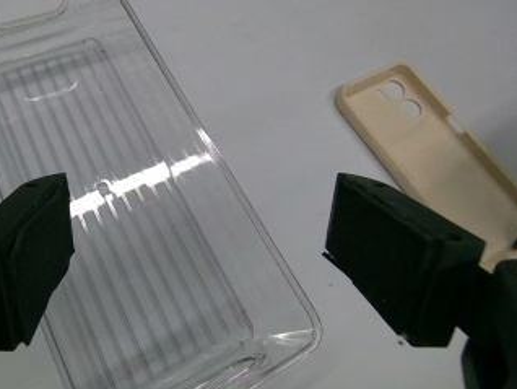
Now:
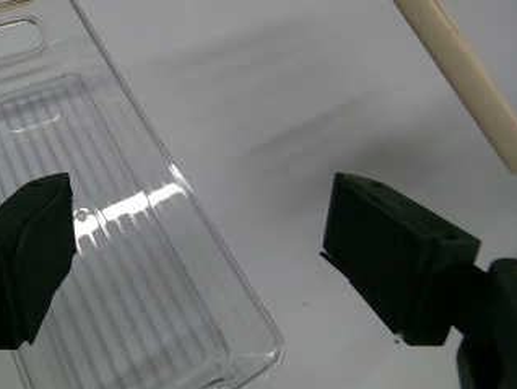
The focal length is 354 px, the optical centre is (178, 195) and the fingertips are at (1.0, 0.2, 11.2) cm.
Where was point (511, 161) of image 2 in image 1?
out of view
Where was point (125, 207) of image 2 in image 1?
[146, 178]
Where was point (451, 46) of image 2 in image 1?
out of view
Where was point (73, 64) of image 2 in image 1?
[94, 28]
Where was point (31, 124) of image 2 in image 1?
[50, 91]
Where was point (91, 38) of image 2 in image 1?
[119, 0]
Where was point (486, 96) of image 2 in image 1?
out of view
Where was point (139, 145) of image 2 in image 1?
[161, 114]
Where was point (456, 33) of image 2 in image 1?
out of view
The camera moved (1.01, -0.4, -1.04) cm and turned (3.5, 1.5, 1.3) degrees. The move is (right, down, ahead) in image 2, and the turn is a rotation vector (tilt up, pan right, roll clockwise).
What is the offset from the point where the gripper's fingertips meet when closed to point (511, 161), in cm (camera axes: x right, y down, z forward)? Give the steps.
Same point in image 1: out of view, so can't triangulate
Estimated depth: about 14.6 cm
Right of the camera: about 13.9 cm
Down from the camera: about -1.4 cm
Offset = (right, down, depth) - fingertips = (13.9, -1.4, 14.6) - (1.0, 0.2, 11.2) = (12.9, -1.6, 3.4) cm
Between the fingers? no
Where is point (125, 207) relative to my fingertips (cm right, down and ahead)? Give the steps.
Same point in image 1: (146, 178)
Lens distortion: small, but the shift is too small to rely on once the turn is undone
Estimated depth: about 24.8 cm
Right of the camera = (x - centre x) * depth / focal length = (125 - 178) * 24.8 / 354 = -3.7 cm
Down from the camera = (y - centre y) * depth / focal length = (207 - 195) * 24.8 / 354 = 0.8 cm
Offset = (right, down, depth) - fingertips = (-3.7, 0.8, 24.8) - (1.0, 0.2, 11.2) = (-4.7, 0.6, 13.6) cm
Between the fingers? no
